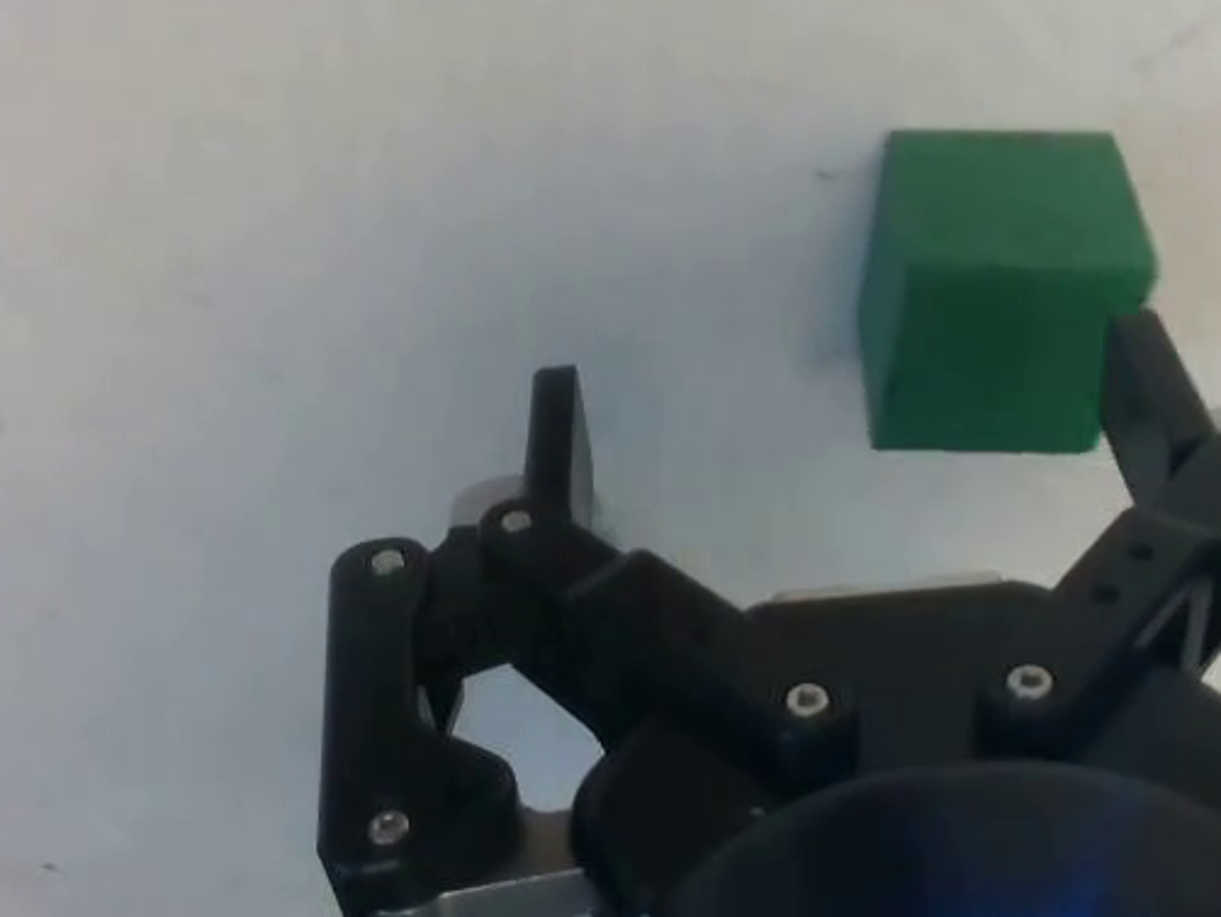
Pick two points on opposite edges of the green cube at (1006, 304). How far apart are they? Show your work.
Actual size ≈ 6.7 cm
Opposite edges: (1004, 450), (1009, 131)
Size in pixels = √((1009 - 1004)² + (450 - 131)²) = 319 px
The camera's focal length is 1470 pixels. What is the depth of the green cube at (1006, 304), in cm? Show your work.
Distance = focal length · actual size / size in pixels = 1470 · 6.7 / 319 = 30.9 cm
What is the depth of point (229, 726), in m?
0.478
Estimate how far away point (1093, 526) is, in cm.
40.1
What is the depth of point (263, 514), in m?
0.408
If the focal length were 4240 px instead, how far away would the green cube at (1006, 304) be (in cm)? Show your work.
Distance = focal length · actual size / size in pixels = 4240 · 6.7 / 319 = 89.1 cm
